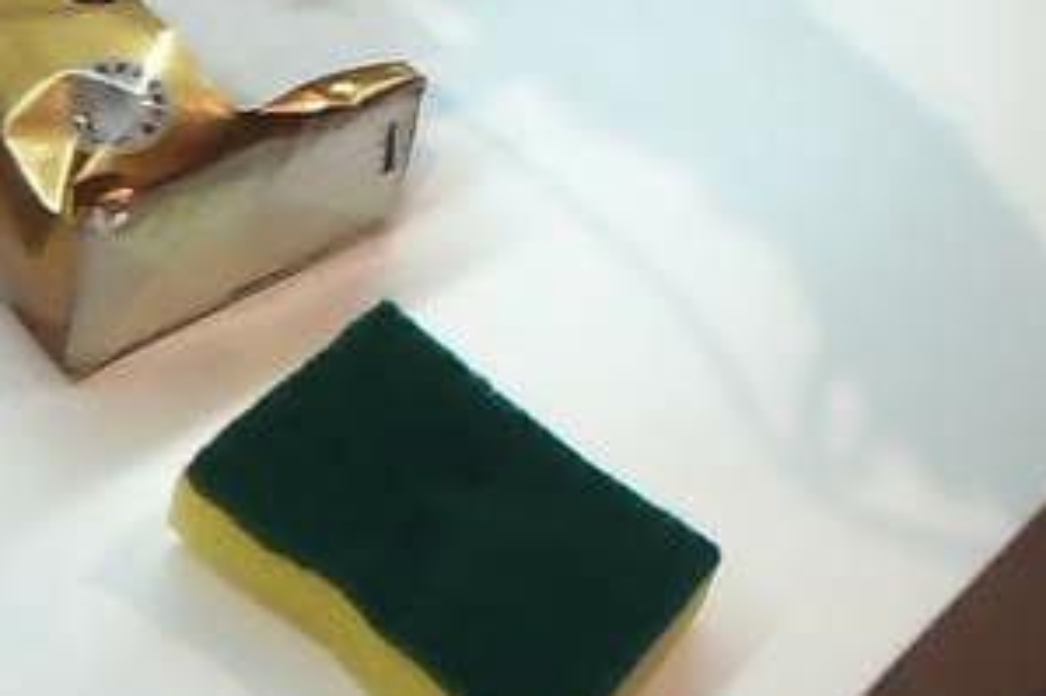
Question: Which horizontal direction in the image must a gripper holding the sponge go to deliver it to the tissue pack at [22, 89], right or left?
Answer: left

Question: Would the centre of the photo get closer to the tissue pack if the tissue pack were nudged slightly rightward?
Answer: yes

